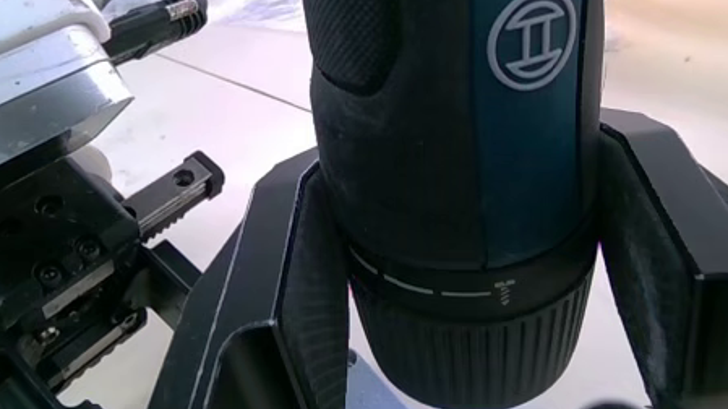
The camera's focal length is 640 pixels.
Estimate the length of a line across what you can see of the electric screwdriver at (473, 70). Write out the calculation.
Real span ≈ 3.3 cm
Opposite edges: (313, 70), (600, 70)
Span in pixels = 600 − 313 = 287 px
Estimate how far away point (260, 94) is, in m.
0.45
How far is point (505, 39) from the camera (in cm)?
6.4
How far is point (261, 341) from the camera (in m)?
0.06
